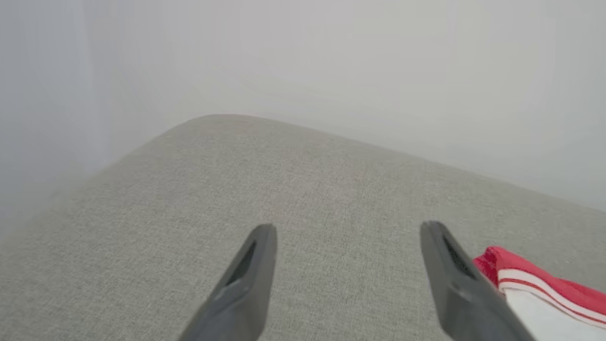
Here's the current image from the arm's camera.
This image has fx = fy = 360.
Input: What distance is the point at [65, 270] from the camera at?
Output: 26.3 cm
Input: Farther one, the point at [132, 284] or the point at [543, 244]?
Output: the point at [543, 244]
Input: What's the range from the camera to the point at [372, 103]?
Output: 61.1 cm
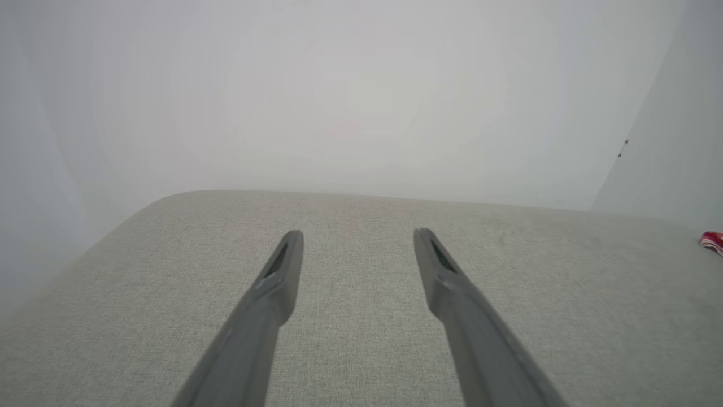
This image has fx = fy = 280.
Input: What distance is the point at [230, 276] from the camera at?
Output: 29.3 cm
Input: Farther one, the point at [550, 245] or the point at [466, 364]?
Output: the point at [550, 245]
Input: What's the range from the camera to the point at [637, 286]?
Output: 31.4 cm
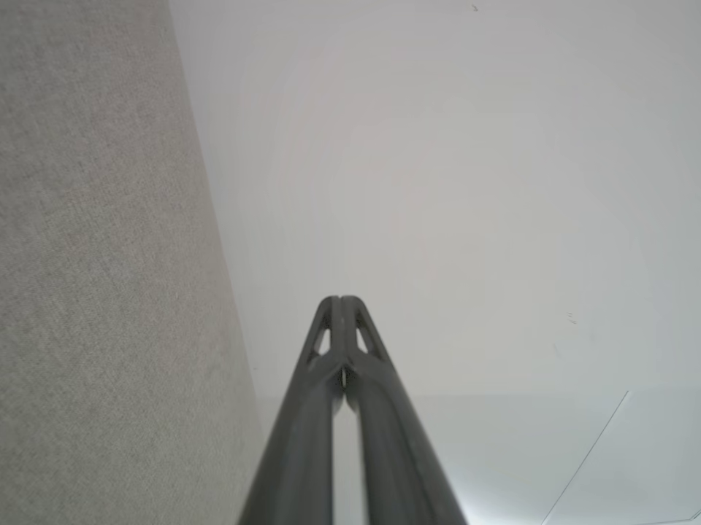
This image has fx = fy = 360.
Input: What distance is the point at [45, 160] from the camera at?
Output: 16.3 cm
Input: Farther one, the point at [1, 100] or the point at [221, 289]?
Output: the point at [221, 289]
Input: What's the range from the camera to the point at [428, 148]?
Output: 51.5 cm
